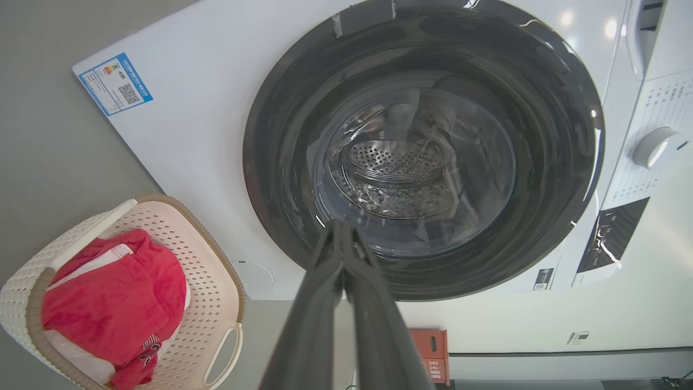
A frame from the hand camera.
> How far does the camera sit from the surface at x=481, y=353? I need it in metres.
1.392 metres.
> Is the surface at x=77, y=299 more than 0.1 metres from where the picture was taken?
Yes.
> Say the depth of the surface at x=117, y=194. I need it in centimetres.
42.4 centimetres.
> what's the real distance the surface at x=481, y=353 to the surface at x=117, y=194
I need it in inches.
68.1 inches.
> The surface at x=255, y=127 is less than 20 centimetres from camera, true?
No.
